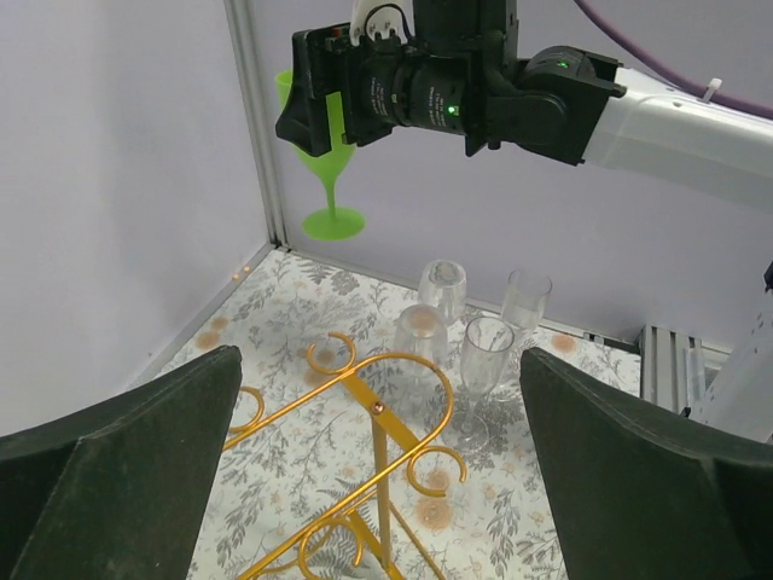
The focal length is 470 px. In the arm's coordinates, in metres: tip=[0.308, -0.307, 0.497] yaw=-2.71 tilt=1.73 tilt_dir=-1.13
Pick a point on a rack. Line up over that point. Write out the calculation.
Rack: at (379, 549)
Going straight down, the gripper lands: below the image
Gap right in the image ~ 0.008 m
Gap up in the image ~ 0.088 m
Image right, in the arm's axes = (cos(yaw), sin(yaw)) = (cos(-2.71), sin(-2.71)) = (-0.908, -0.418)
Image up, in the arm's axes = (-sin(yaw), cos(yaw)) = (0.418, -0.908)
Move = gap right * image right + gap up * image up = 0.008 * (-0.908, -0.418) + 0.088 * (0.418, -0.908) = (0.030, -0.083) m
New position = tip + move = (0.308, -0.307) + (0.030, -0.083) = (0.338, -0.390) m
Length of the move = sqrt(0.030**2 + (-0.083)**2) = 0.088 m
Lined up before the move (within 0.02 m)? 0.088 >= 0.02, so no
